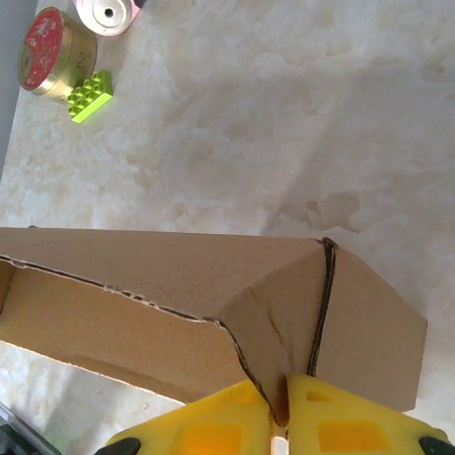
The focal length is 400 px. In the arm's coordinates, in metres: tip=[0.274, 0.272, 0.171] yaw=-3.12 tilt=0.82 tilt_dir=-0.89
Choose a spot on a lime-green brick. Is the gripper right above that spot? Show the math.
Lime-green brick: at (90, 98)
Going straight down, the gripper lands at: (362, 370)
Error right in the picture ≈ -0.332 m
Error up in the picture ≈ 0.249 m
Picture right, in the arm's axes = (cos(yaw), sin(yaw)) = (cos(-3.12), sin(-3.12)) = (-1.000, -0.022)
Picture up, in the arm's axes = (-sin(yaw), cos(yaw)) = (0.022, -1.000)
Move = error right × picture right + error up × picture up = -0.332 × (-1.000, -0.022) + 0.249 × (0.022, -1.000) = (0.337, -0.242) m
Target = tip + move = (0.274, 0.272) + (0.337, -0.242) = (0.611, 0.030) m
Distance to move = √(0.337² + (-0.242)²) = 0.415 m
Lined up (within 0.02 m)? 0.415 ≥ 0.02, so no
